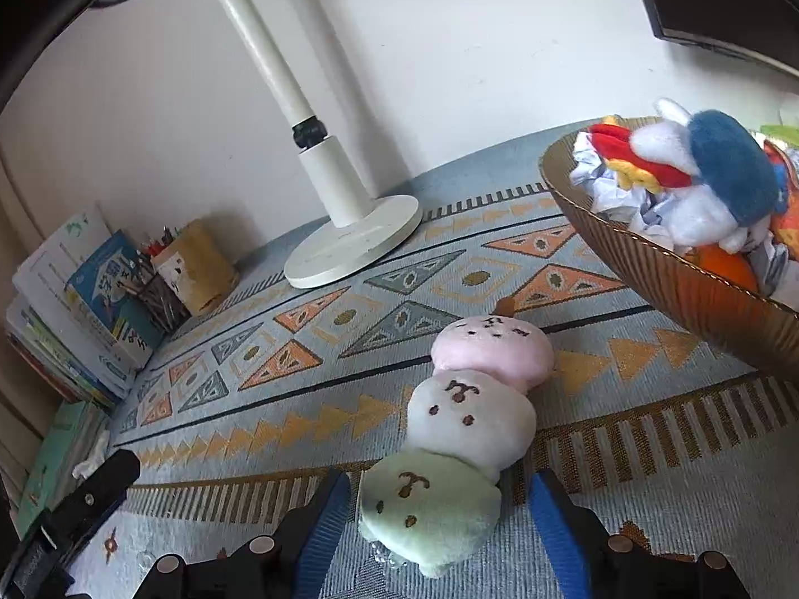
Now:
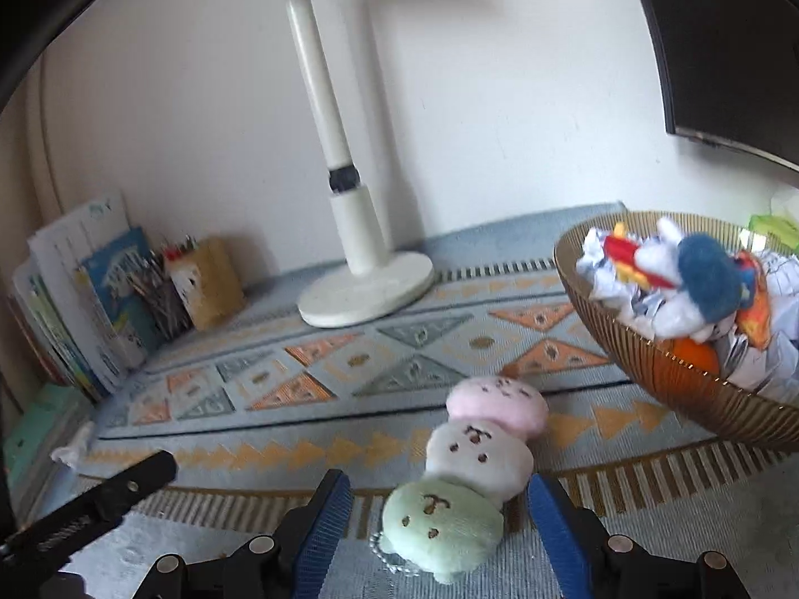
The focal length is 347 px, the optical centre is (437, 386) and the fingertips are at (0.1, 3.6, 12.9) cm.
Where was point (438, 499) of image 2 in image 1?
[415, 477]
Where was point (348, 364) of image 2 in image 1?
[335, 324]
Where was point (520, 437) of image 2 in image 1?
[517, 388]
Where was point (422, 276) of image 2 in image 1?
[408, 217]
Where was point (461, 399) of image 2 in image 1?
[445, 348]
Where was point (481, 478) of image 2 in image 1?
[468, 445]
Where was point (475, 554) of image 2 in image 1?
[463, 543]
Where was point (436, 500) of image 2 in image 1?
[413, 478]
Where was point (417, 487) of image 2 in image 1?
[393, 463]
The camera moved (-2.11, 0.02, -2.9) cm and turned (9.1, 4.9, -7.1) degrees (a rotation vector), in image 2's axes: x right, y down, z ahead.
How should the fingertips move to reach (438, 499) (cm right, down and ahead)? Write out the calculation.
In image 1: (415, 477)
Lens distortion: small
Corrected for the turn = (415, 477) rotated by (-9.1, -4.9, 7.1) degrees = (367, 535)
Parallax in x = 367 - 438 = -71 px
Pixels from centre = 367 - 437 = -70 px
Depth = (focal length * move right - pixels from centre * move ahead) / parallax = (347 * (-2.11) - (-70) * (-2.9)) / (-71) = (-732.17 - 203) / (-71) = -935.17 / (-71) = 13.2 cm
Right of the camera = (x - centre x) * depth / focal length = (438 - 437) * 13.2 / 347 = 0.0 cm
Down from the camera = (y - centre y) * depth / focal length = (499 - 386) * 13.2 / 347 = 4.3 cm
Offset = (right, down, depth) - fingertips = (0.0, 4.3, 13.2) - (0.1, 3.6, 12.9) = (-0.1, 0.7, 0.3) cm
Would closing now pinch that exact spot? yes
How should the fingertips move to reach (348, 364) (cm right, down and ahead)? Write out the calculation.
In image 1: (335, 324)
Lens distortion: small
Corrected for the turn = (335, 324) rotated by (-9.1, -4.9, 7.1) degrees = (309, 365)
Parallax in x = 309 - 348 = -39 px
Pixels from centre = 309 - 437 = -128 px
Depth = (focal length * move right - pixels from centre * move ahead) / parallax = (347 * (-2.11) - (-128) * (-2.9)) / (-39) = (-732.17 - 371.2) / (-39) = -1103.37 / (-39) = 28.3 cm
Right of the camera: about -7.4 cm
Down from the camera: about -1.9 cm
Offset = (right, down, depth) - fingertips = (-7.4, -1.9, 28.3) - (0.1, 3.6, 12.9) = (-7.5, -5.5, 15.4) cm
Would closing now pinch that exact spot? no
